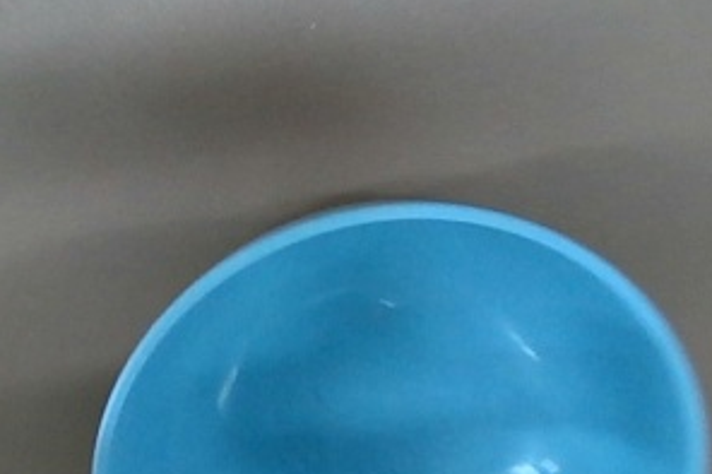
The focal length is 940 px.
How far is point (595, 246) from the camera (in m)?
0.242
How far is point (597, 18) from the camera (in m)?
0.223
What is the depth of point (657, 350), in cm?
19.7
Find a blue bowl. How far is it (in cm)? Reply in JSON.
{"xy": [402, 441], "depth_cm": 24.4}
